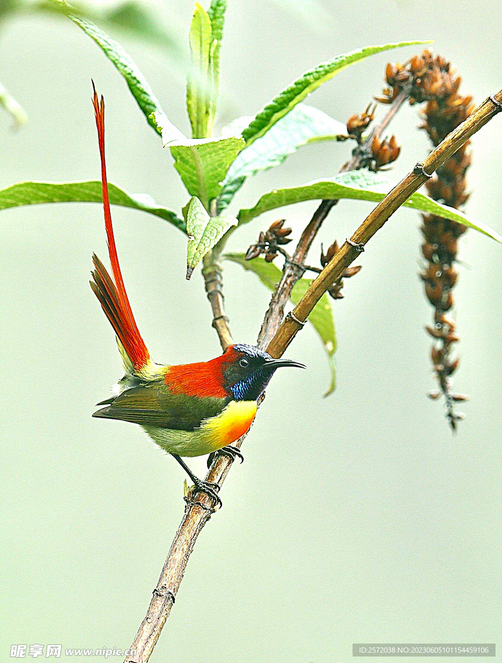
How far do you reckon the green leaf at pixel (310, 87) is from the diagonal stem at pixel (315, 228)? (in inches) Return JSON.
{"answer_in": 2.3}
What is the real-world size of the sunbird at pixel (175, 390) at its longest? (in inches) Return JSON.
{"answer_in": 6.4}
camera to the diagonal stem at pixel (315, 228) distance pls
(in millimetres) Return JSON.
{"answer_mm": 430}
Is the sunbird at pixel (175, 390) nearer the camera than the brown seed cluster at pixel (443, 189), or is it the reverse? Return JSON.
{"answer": "sunbird"}
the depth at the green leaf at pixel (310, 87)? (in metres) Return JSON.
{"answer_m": 0.415}
